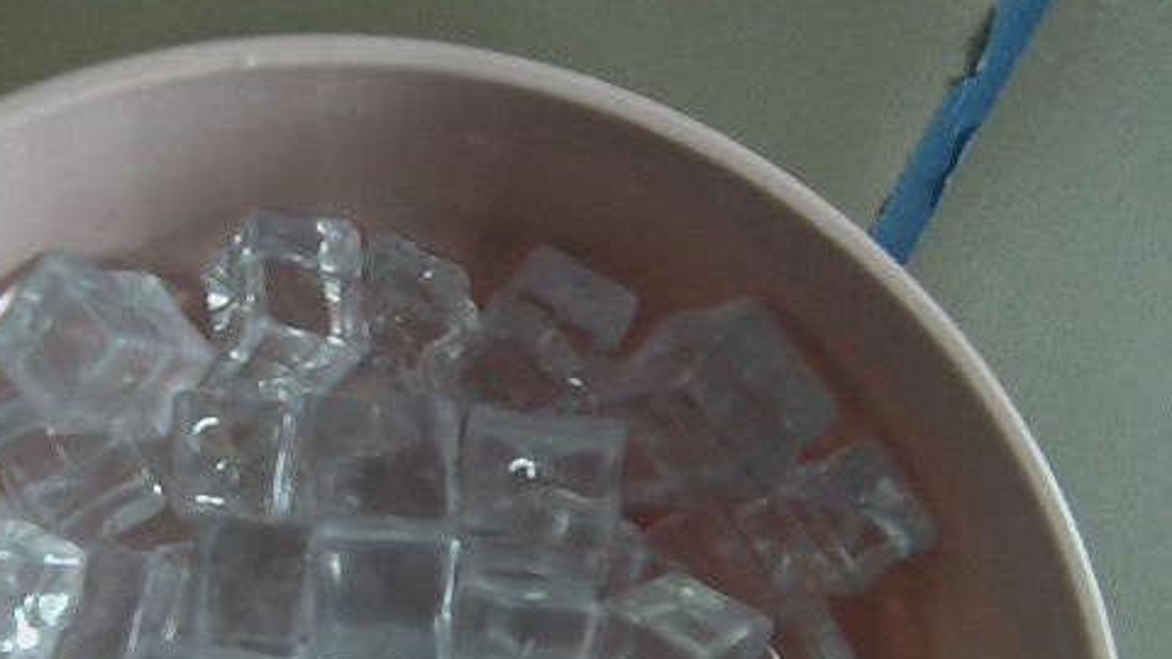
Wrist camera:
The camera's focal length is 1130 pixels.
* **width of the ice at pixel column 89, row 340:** 1.2 inches
